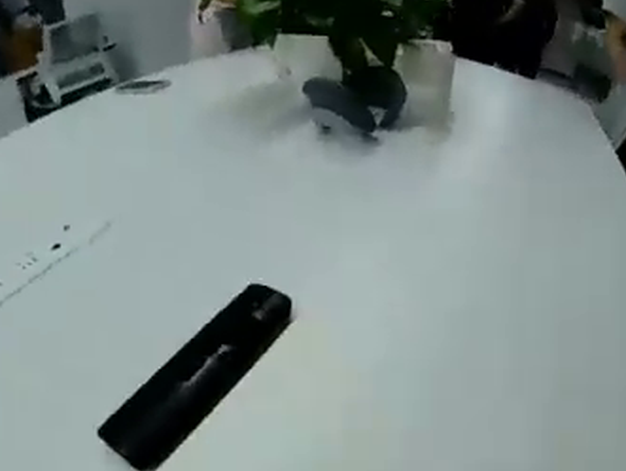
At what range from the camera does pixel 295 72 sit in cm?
64.8

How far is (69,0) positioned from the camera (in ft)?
7.33

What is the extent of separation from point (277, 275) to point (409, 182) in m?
0.22

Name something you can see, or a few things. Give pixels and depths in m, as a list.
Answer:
- black remote control (193, 373): 0.223 m

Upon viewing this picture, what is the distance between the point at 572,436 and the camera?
0.676 feet

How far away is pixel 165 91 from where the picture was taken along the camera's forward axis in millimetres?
775

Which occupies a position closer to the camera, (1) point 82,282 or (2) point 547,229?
(1) point 82,282

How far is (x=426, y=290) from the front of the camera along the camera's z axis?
1.017ft

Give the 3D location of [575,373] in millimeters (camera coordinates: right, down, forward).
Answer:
(208, 91, 247)

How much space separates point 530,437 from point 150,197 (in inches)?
16.36

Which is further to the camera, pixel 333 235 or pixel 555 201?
pixel 555 201

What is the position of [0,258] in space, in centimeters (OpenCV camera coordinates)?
(-32.3, 1.0, 32.7)

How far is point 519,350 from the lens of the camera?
264mm

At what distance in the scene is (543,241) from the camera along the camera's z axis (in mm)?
381

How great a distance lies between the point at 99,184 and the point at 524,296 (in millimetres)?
479

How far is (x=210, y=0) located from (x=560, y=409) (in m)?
0.70

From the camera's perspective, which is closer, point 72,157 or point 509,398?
point 509,398

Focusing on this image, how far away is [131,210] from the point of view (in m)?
0.39
